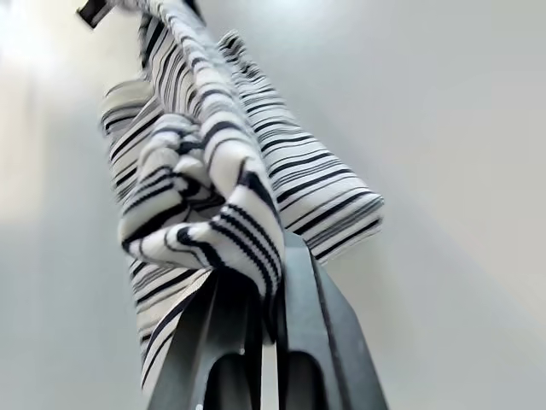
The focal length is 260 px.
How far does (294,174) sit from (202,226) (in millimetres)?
79

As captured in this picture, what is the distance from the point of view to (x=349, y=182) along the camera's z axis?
12.4cm

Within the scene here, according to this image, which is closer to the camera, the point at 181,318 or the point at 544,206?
the point at 181,318

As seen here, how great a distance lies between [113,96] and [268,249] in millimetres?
209

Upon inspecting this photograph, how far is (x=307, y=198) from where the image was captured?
0.121m

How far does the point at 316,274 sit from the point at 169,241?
0.037 meters

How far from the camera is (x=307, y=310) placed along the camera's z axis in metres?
0.058

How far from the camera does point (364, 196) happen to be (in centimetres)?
12.1

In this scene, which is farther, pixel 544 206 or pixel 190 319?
pixel 544 206

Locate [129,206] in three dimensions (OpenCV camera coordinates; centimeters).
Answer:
(-4.0, -0.4, 7.3)

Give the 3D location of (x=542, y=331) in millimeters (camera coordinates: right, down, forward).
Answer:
(121, 50, 113)

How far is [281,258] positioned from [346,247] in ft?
0.249

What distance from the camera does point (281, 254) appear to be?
0.065 meters

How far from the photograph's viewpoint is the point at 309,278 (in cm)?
6.3

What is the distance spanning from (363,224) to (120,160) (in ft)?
0.579

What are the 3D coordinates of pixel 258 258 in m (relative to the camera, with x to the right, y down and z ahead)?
(-0.003, 0.009, 0.062)

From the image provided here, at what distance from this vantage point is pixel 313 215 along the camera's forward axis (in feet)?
0.392

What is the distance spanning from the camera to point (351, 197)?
12.1 cm

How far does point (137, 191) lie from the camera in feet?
0.243
